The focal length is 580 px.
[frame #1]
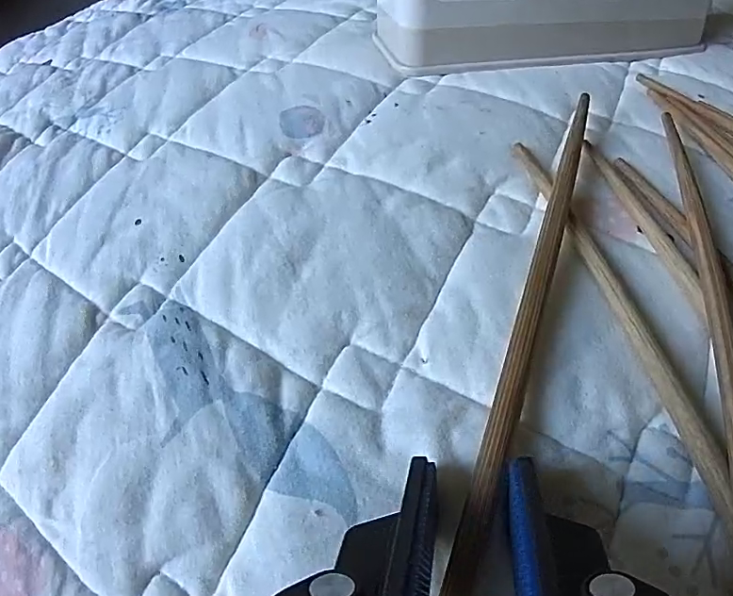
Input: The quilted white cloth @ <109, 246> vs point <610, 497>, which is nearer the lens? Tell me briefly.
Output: Point <610, 497> is nearer the lens.
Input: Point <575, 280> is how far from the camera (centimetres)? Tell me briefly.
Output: It's 16.3cm away.
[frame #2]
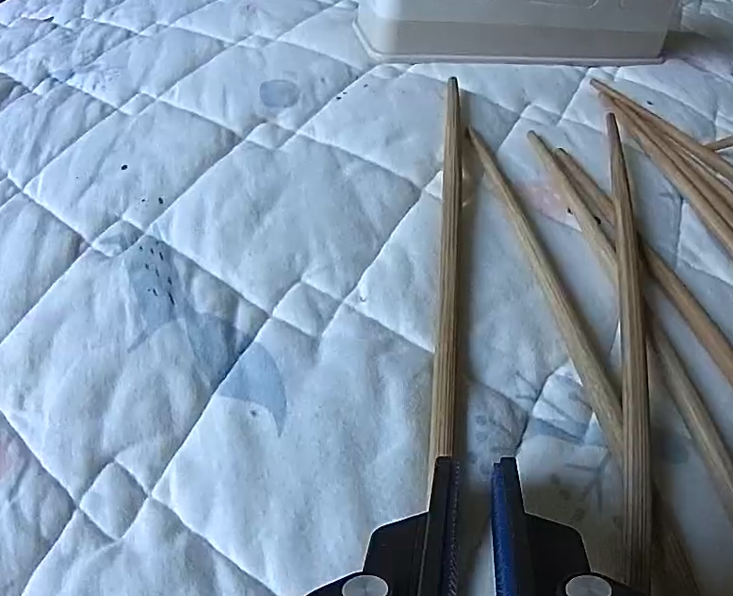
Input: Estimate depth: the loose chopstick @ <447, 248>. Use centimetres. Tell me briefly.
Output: Depth: 18.4cm.
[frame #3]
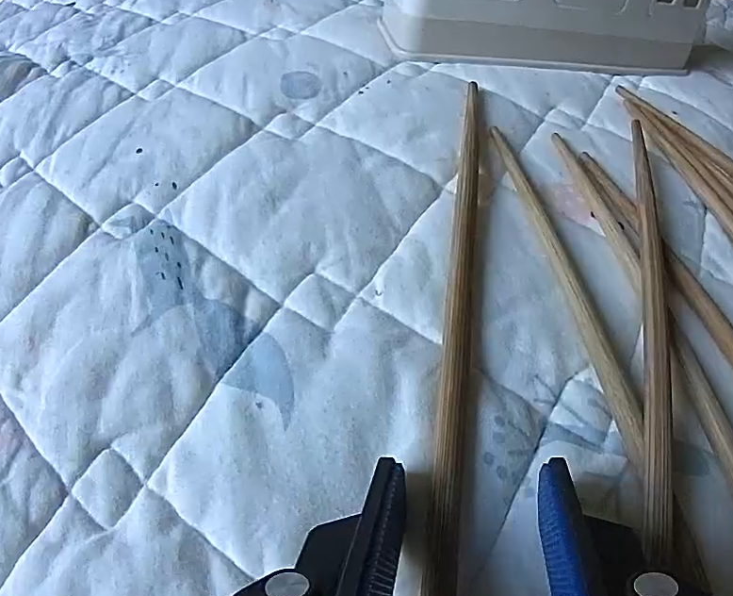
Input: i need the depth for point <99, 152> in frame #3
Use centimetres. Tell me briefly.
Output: It's 21.6cm away.
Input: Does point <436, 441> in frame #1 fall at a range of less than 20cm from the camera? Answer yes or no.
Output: Yes.
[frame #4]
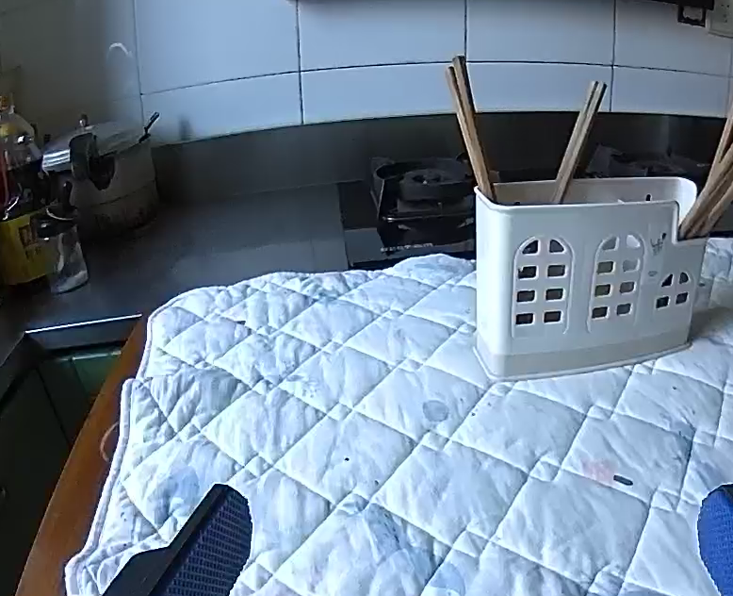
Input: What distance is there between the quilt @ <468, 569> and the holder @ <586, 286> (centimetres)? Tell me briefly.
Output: About 23.2cm.
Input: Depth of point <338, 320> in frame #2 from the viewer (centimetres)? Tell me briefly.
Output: Maybe 16.9cm.
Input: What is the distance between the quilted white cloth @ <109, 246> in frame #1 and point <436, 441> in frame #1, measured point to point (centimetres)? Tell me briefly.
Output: 13.7cm or so.
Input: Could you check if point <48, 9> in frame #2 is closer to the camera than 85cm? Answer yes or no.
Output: Yes.
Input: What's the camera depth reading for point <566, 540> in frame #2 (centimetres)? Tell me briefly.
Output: Maybe 8.9cm.
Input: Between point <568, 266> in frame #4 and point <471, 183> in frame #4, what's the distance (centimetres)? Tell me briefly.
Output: Around 51.1cm.
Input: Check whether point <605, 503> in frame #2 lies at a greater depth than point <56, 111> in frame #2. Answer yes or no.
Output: No.
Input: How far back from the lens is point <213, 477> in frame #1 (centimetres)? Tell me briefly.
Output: It's roughly 13.3cm from the lens.
